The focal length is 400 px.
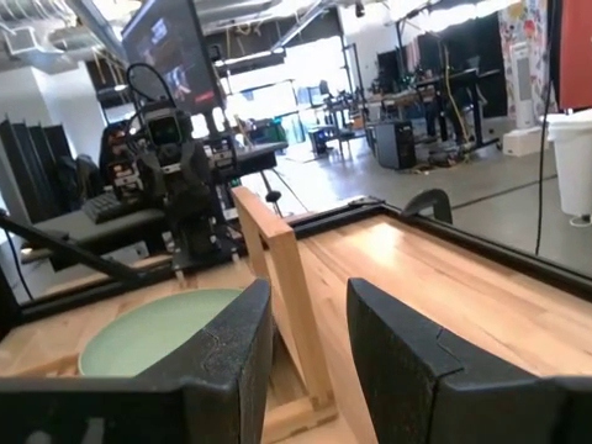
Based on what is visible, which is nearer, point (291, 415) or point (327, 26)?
point (291, 415)

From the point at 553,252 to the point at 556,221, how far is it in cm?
52.4

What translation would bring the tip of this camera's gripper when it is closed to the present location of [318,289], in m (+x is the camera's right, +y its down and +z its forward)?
(0.026, 0.076, 0.458)

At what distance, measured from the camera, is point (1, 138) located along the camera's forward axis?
4.210 metres

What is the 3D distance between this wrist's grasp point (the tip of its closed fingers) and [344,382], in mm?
296

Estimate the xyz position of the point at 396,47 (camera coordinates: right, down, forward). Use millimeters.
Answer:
(1286, -2246, 5209)

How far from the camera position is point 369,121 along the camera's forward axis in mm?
5465

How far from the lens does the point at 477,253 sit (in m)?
0.566

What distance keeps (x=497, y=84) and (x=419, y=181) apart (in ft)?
6.101

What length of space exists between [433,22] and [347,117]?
4.980 ft

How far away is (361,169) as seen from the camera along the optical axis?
5.388 m

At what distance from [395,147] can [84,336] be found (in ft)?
15.915

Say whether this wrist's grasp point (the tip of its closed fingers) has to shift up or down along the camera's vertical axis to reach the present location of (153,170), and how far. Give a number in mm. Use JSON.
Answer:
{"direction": "up", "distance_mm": 90}

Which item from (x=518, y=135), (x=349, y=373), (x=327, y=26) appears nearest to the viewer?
(x=349, y=373)

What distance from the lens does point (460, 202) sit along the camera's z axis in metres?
3.449

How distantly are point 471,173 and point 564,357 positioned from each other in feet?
14.117

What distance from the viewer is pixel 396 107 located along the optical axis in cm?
527.9

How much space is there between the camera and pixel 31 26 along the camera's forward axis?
4.494 meters

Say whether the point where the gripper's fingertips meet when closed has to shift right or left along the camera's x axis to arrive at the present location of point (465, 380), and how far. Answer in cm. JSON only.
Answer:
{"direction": "right", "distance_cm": 1.9}

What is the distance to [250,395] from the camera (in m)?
0.067

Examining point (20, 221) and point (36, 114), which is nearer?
point (20, 221)

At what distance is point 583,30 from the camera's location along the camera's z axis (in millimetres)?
4202

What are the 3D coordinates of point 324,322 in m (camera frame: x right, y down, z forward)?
(0.034, 0.121, 0.481)

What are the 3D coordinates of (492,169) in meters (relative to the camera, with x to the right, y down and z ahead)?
(2.022, -0.540, 4.209)

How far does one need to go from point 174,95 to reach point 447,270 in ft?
3.451

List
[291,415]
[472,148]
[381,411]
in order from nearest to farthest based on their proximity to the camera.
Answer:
[381,411], [291,415], [472,148]
